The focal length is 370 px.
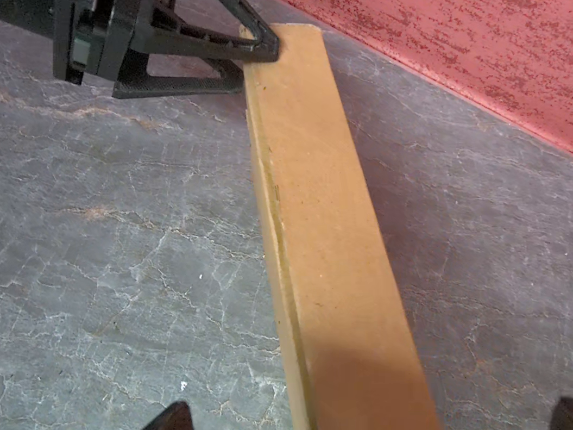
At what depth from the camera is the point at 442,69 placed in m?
0.469

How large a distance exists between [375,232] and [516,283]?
9.86 inches

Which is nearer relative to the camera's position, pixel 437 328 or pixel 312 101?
pixel 312 101

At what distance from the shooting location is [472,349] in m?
0.305

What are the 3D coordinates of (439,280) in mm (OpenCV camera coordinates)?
(149, 60, 334)

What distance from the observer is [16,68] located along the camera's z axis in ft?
1.454

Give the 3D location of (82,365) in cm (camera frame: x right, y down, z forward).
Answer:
(-14.2, 10.3, 30.8)

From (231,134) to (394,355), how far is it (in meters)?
0.310

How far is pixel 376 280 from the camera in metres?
0.167

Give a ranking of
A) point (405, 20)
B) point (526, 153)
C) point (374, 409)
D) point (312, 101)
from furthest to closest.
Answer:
point (405, 20)
point (526, 153)
point (312, 101)
point (374, 409)

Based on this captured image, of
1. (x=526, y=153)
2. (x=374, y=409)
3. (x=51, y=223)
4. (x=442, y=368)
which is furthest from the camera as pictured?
(x=526, y=153)

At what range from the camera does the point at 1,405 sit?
29.8cm

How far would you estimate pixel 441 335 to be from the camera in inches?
12.26

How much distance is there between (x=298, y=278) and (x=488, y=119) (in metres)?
0.395

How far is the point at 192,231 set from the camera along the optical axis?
1.179ft

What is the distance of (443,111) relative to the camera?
43.7 cm

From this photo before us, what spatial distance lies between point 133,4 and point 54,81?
12.12 inches

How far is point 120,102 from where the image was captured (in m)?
0.427

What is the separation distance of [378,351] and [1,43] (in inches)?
19.71

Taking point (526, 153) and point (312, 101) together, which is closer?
point (312, 101)

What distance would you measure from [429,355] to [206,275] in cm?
20.5

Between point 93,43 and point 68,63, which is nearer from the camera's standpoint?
point 93,43

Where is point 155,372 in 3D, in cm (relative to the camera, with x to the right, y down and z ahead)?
(-9.3, 11.1, 30.5)
